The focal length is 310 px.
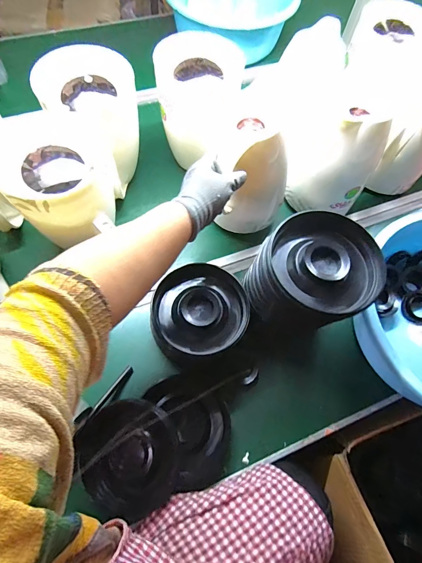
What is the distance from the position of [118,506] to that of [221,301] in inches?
13.07

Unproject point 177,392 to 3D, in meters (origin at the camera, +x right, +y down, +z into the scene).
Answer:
(-0.057, 0.187, 0.517)

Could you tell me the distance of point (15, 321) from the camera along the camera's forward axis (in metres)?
0.246

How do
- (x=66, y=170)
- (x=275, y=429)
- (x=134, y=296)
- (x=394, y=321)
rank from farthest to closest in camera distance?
(x=394, y=321) > (x=275, y=429) > (x=66, y=170) > (x=134, y=296)

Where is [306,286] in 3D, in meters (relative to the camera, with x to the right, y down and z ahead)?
(0.130, 0.007, 0.426)

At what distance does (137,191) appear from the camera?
0.708 meters

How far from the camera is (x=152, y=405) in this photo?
19.57 inches

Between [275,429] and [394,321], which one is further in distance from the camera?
[394,321]

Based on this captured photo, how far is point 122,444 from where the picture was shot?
1.505ft

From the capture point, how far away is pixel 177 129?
2.116 ft

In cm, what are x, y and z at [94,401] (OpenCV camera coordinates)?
(-18.6, 19.2, 49.0)

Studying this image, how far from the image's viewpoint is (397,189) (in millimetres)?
752

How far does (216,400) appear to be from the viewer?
52.2cm

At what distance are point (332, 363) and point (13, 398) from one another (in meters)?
0.525

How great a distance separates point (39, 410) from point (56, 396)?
0.047 ft

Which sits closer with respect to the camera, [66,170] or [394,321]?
[66,170]

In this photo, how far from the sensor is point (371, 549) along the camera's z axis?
50.8 cm

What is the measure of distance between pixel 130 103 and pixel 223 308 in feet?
1.383

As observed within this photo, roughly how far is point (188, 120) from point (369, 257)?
448 millimetres

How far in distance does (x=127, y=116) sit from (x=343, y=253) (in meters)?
0.468

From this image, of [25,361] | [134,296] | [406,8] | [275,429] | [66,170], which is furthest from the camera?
[406,8]

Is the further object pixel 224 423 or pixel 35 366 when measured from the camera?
pixel 224 423

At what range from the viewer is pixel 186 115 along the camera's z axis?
63.4 centimetres
